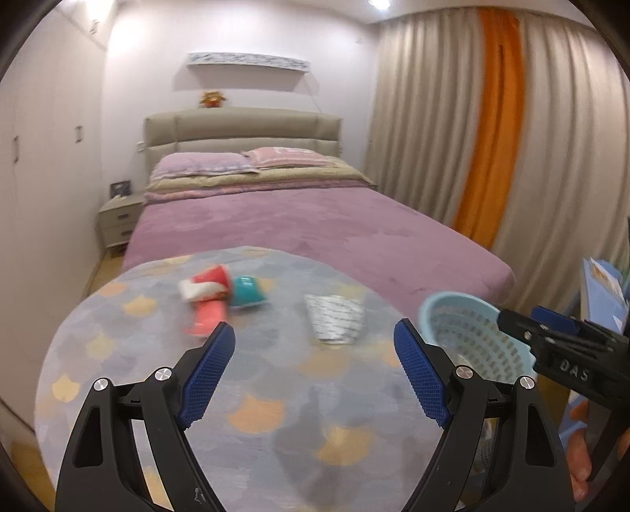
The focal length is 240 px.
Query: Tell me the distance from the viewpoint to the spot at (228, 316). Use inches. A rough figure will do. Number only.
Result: 13
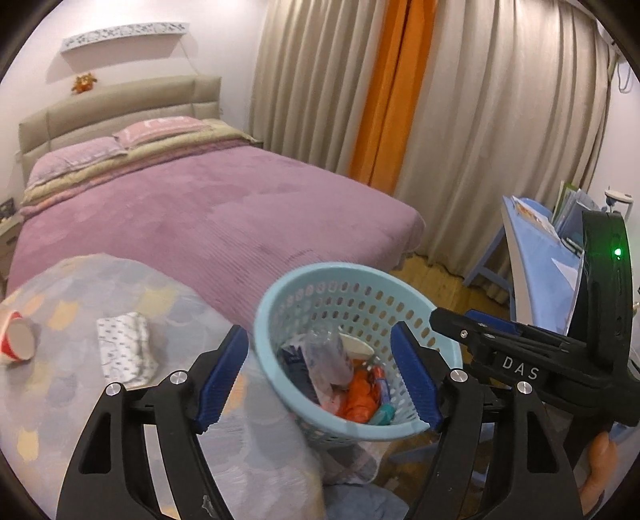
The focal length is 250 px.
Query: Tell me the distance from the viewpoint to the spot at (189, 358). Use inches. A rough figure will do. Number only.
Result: 8
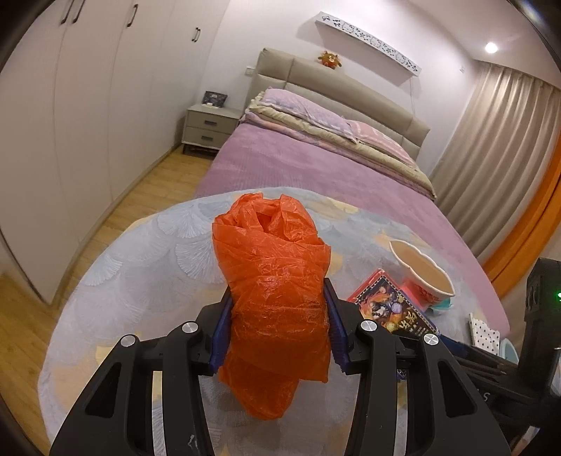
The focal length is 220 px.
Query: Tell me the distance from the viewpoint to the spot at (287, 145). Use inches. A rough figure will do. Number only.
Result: 44
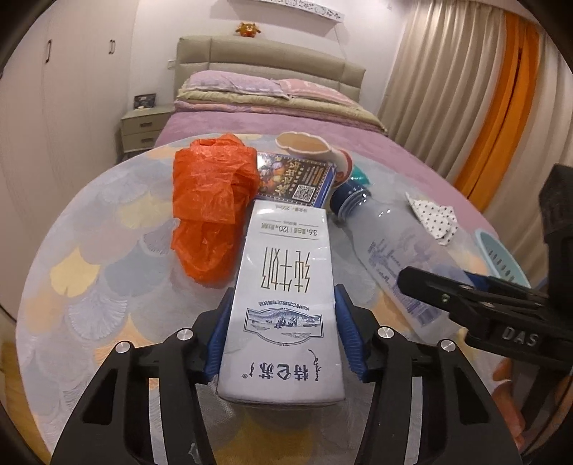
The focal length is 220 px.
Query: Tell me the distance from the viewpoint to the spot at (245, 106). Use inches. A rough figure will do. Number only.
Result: 49
